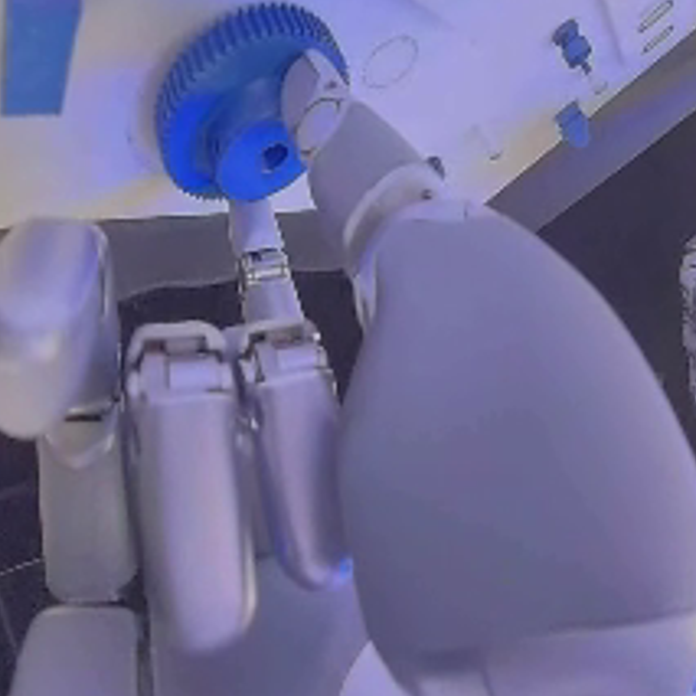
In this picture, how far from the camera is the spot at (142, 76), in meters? 0.103
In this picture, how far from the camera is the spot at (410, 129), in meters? 0.198
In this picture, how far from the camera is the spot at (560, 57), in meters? 0.196
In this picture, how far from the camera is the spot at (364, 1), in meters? 0.115
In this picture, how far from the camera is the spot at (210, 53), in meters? 0.097
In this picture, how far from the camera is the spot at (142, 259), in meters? 0.195
